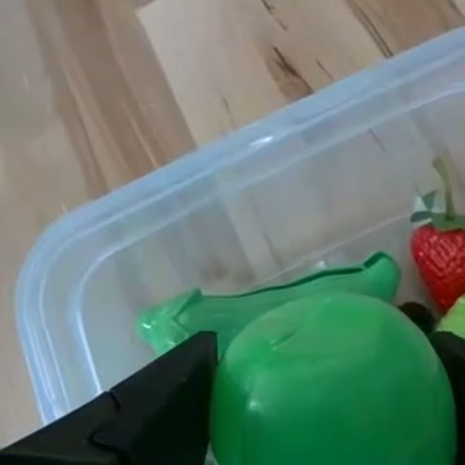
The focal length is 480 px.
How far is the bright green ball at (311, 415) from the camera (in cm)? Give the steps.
True span ≈ 4.3 cm
Edge pixels: (210, 415), (453, 415)
Span in the image = 453 − 210 = 243 px
Distance from the camera = focal length × true span ÷ span in the image = 480 × 4.3 ÷ 243 = 8.5 cm
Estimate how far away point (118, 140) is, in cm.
22.4
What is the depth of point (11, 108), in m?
0.24
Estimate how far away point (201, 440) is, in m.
0.09
